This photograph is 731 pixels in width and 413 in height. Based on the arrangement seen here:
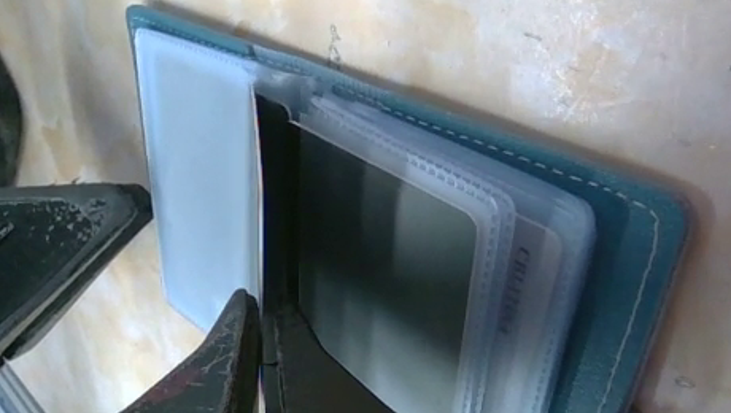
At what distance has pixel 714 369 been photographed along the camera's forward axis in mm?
111

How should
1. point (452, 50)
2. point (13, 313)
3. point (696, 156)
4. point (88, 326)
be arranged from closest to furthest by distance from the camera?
point (696, 156), point (452, 50), point (13, 313), point (88, 326)

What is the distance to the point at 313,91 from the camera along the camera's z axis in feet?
0.48

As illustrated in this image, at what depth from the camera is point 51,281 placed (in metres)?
0.20

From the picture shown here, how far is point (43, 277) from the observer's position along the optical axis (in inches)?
7.70

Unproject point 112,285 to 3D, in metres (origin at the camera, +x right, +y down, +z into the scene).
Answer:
(-0.112, 0.035, 0.294)

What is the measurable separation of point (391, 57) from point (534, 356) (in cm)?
6.2

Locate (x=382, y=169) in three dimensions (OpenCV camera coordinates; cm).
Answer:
(0.3, -0.7, 13.3)

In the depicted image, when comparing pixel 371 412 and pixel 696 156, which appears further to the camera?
pixel 696 156

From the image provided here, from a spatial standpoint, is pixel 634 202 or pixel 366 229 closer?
pixel 634 202

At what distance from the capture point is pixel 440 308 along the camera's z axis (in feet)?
0.43

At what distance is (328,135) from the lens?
141 mm

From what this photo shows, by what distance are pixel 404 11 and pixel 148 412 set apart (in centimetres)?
8.7

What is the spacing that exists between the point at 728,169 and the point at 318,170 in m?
0.08

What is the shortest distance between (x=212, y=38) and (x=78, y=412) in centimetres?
32.1

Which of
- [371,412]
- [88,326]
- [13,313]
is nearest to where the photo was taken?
[371,412]

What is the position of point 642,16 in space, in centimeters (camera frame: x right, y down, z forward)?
(3.9, -2.7, 10.2)

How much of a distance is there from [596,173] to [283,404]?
61 millimetres

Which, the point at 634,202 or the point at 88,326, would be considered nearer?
the point at 634,202

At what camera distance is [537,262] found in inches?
4.55

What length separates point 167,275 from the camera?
8.49 inches

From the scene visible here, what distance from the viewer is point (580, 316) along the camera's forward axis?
0.391 feet

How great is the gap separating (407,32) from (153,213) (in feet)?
0.39
